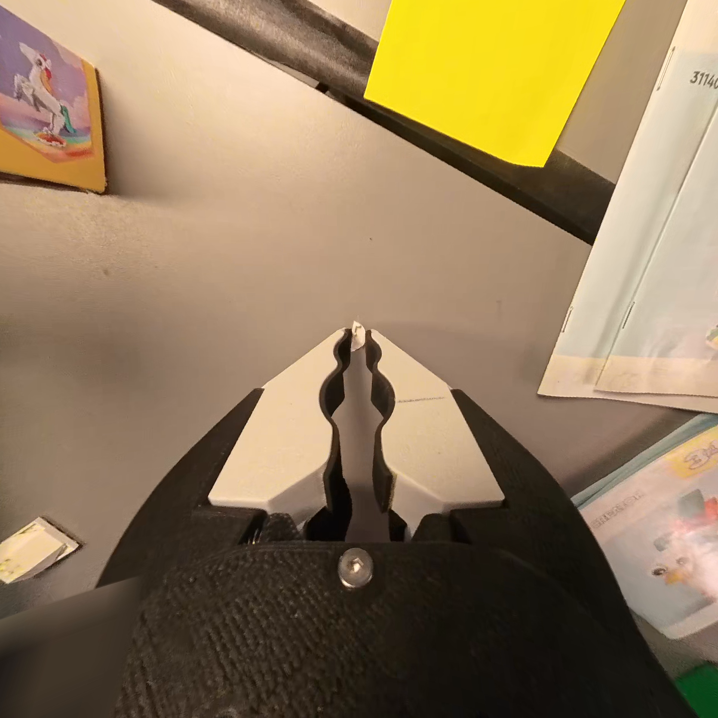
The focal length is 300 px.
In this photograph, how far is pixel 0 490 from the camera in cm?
19.6

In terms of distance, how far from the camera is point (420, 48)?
0.113 m

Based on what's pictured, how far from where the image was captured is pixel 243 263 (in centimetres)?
14.3

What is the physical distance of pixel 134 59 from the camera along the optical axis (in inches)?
4.56

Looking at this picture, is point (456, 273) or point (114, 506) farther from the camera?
point (114, 506)

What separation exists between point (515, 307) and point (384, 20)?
126 millimetres

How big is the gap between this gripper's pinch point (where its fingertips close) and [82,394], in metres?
0.160

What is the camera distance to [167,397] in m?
0.170

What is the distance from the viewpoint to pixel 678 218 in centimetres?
12.6

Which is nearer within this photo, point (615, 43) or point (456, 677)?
point (456, 677)

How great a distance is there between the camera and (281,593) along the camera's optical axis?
0.155 ft

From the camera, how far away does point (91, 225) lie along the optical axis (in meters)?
0.138

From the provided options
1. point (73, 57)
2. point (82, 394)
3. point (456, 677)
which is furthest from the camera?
point (82, 394)

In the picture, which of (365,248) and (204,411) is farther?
(204,411)

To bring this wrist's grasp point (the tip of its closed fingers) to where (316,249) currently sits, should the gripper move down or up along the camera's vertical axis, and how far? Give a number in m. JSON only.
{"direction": "up", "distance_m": 0.037}

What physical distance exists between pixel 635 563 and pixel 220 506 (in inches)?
10.92

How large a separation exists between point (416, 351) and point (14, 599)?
36.5 cm

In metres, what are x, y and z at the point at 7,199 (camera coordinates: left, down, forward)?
(0.156, -0.071, 0.134)

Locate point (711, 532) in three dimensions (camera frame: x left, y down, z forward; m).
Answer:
(-0.227, 0.112, 0.194)

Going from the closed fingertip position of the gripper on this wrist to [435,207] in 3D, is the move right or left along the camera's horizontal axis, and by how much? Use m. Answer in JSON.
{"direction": "right", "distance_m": 0.034}

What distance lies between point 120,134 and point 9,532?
27.2 centimetres

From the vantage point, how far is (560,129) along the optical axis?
0.120 meters

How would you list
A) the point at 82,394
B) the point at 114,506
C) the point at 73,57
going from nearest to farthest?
the point at 73,57 → the point at 82,394 → the point at 114,506

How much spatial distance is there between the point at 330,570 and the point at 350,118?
5.93 inches

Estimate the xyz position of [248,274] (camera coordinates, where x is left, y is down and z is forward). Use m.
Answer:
(0.053, -0.041, 0.145)

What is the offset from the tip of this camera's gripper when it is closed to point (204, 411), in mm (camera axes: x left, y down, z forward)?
(88, 44, 19)

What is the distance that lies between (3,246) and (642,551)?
401 mm
